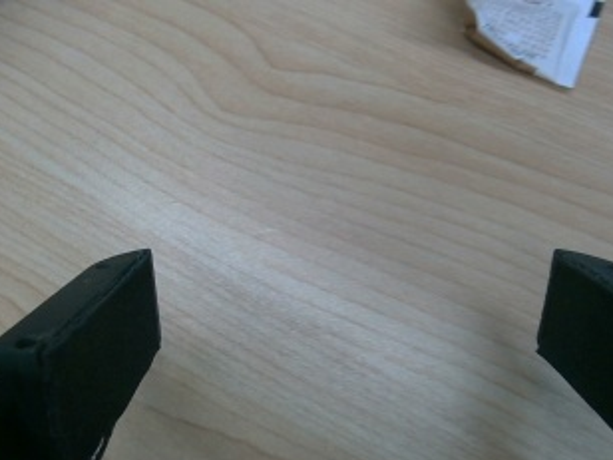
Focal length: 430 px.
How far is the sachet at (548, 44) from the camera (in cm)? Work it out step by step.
Actual span ≈ 4.0 cm
Opposite edges: (478, 44), (588, 44)
Apparent span = 588 - 478 = 110 px
Distance from the camera = focal length · actual span / apparent span = 430 · 4.0 / 110 = 15.6 cm
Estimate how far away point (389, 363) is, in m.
0.108
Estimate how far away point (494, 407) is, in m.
0.103
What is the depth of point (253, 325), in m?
0.113
